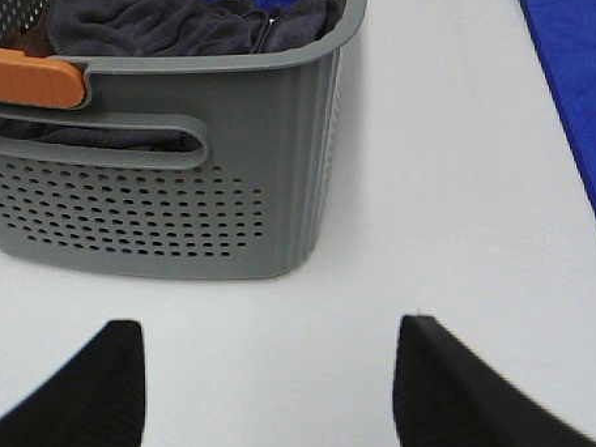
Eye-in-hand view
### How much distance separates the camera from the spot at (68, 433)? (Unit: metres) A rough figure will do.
Depth: 0.08 metres.

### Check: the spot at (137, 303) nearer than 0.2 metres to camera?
no

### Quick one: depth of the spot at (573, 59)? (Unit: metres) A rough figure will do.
Close to 0.59 metres.

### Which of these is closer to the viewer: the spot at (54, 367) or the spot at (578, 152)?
Pretty sure it's the spot at (54, 367).

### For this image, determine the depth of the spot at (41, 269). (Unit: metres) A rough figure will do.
Its depth is about 0.43 metres.

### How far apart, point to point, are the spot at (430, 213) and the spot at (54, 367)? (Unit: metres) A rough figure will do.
0.27 metres or so.

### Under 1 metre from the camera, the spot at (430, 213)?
yes

